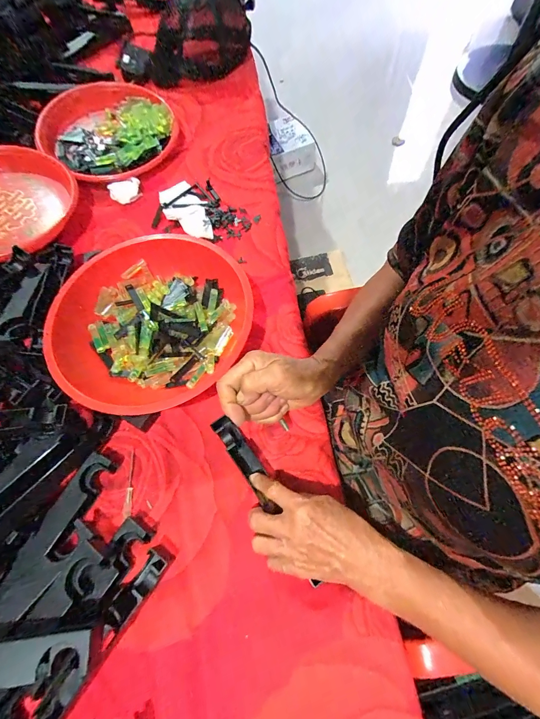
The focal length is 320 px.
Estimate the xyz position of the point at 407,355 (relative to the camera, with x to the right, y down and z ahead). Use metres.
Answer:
(0.111, -0.003, 0.258)

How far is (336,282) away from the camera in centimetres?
86.5

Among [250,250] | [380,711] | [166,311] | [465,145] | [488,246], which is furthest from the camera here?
[250,250]

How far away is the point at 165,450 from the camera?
0.39m

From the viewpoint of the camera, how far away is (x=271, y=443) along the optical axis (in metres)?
0.39

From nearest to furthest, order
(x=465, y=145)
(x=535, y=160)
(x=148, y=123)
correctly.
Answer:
(x=535, y=160) < (x=465, y=145) < (x=148, y=123)

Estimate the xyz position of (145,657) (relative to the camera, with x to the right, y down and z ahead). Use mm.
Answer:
(-119, 285, 304)

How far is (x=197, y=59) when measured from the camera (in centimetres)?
78.5

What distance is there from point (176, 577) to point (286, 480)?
5.83 inches

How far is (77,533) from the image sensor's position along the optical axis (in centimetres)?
34.7

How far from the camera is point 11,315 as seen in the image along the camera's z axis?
42.5 cm

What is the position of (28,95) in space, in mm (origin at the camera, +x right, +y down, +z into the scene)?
(-500, -547, 658)

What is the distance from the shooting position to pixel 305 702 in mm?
284

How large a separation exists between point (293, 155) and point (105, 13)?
69.5 centimetres

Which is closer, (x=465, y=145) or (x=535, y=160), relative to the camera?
(x=535, y=160)

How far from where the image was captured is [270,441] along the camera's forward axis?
1.278ft

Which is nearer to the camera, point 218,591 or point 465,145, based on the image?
point 465,145

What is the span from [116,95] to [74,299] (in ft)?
1.72

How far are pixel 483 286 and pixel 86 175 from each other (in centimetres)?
65.9

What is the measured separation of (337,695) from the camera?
285 mm

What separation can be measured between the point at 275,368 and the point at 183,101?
2.342 feet

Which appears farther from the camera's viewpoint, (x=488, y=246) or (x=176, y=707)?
(x=176, y=707)

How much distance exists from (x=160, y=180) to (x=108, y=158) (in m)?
0.11
